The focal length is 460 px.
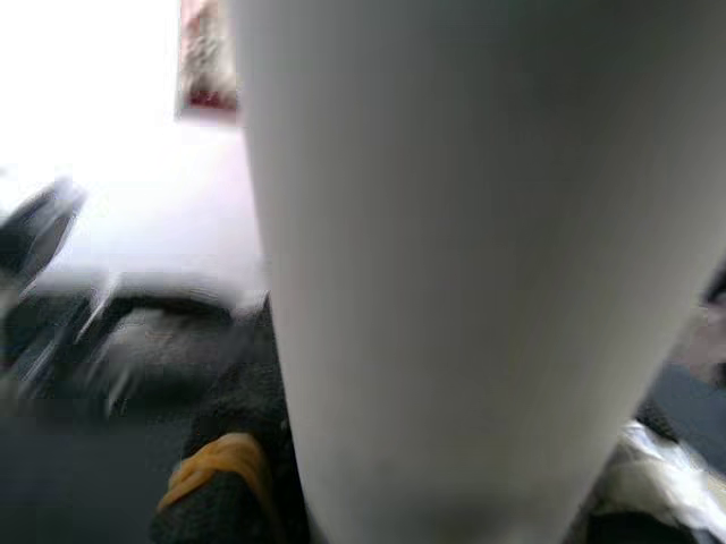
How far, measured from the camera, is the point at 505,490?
6.0cm

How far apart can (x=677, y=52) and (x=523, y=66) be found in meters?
0.010

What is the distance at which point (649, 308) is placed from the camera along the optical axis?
4.4 centimetres

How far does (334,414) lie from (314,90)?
0.125ft

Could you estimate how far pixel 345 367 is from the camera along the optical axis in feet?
0.172

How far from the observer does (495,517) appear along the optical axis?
0.063m

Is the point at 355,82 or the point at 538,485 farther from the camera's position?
the point at 538,485

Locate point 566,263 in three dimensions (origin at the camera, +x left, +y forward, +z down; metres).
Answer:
(-0.018, 0.041, 0.000)

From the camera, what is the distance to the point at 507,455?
0.056 m

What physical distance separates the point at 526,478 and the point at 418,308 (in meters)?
0.032

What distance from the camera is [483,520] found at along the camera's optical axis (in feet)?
0.208

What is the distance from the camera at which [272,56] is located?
39 mm

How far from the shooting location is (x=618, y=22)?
3.3cm

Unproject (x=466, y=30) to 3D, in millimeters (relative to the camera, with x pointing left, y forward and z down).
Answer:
(-8, 35, -18)

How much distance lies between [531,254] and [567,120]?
1.2 cm

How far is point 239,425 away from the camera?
0.063 m

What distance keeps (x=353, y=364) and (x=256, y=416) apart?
0.020 m

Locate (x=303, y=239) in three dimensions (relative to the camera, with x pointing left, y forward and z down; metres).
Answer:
(0.006, 0.046, -0.003)
